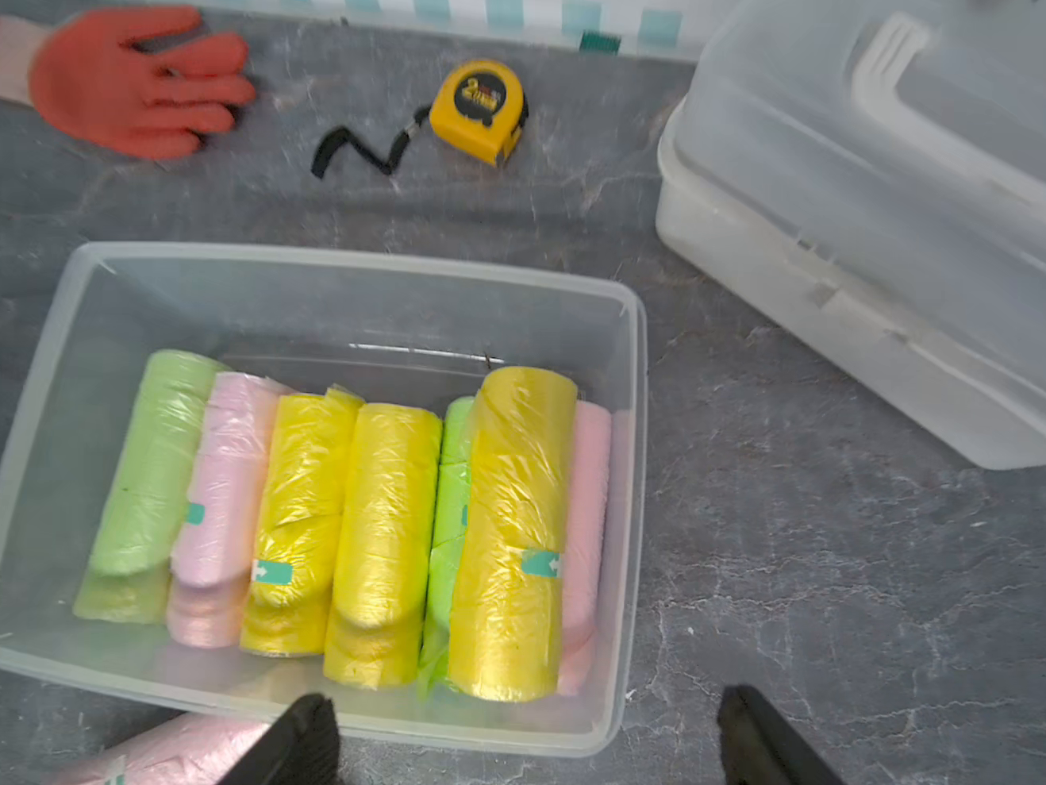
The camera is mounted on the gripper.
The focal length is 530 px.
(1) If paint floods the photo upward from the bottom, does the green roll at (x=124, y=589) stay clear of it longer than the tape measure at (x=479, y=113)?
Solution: No
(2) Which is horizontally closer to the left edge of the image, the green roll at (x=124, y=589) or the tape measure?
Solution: The green roll
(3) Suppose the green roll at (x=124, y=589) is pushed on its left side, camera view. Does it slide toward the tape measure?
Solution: Yes
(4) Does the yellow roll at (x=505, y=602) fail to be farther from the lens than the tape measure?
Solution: Yes
